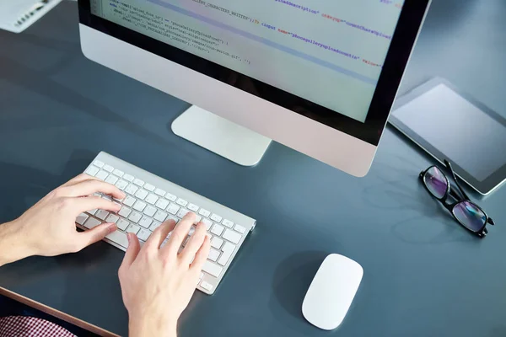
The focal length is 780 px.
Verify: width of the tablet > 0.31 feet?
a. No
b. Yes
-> b
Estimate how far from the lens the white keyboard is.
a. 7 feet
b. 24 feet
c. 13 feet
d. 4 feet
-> d
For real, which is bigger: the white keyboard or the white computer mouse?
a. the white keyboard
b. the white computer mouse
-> a
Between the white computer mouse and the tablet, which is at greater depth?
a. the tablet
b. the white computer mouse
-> a
